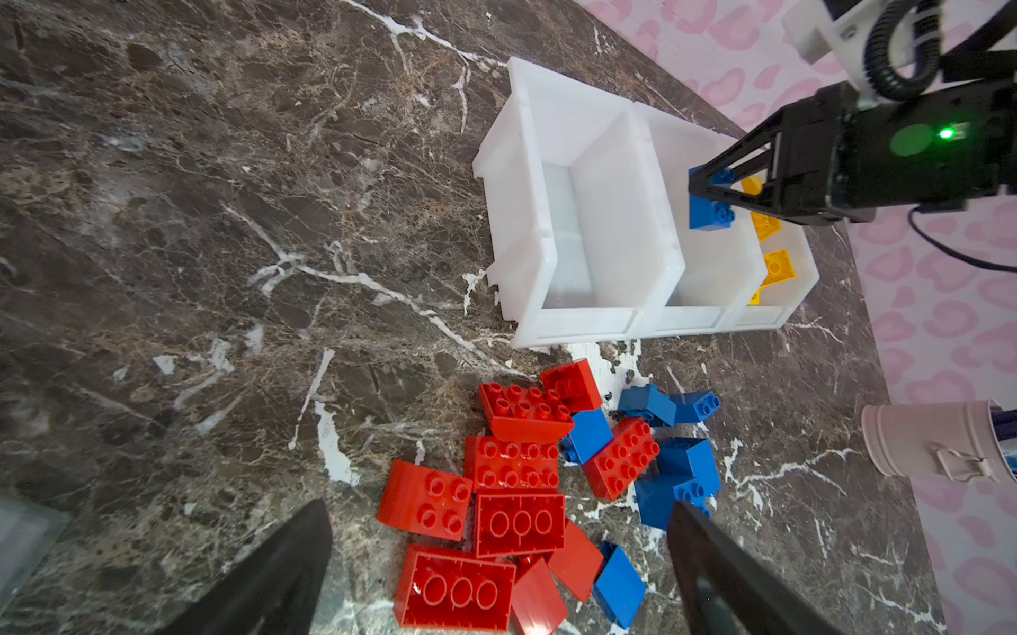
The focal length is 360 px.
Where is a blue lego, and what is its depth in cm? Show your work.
Pixel: (619, 589)
Endpoints: (595, 598), (636, 572)
Size in pixels = sqrt((636 - 595)^2 + (598 - 572)^2) = 49 px
True size ≈ 3.6 cm
Depth = focal length * true size / size in pixels = 360 * 3.6 / 49 = 26.4 cm
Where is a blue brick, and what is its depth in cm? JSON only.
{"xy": [644, 402], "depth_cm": 28.9}
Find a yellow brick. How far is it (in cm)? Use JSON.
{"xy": [778, 261], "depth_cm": 38.6}
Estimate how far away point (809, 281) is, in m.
0.383
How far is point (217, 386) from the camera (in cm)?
18.8
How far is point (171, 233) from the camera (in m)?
0.195
